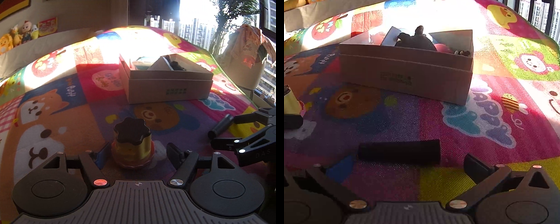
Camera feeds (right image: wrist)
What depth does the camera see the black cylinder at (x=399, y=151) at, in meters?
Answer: Approx. 0.148 meters
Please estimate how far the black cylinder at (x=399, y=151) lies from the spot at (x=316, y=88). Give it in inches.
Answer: Approx. 8.1 inches
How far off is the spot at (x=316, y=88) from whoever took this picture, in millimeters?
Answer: Approx. 249 millimeters
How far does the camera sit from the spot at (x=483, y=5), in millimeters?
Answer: Approx. 464 millimeters
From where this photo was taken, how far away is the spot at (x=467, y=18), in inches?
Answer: Approx. 17.3 inches
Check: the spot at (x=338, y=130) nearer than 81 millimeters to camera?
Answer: No
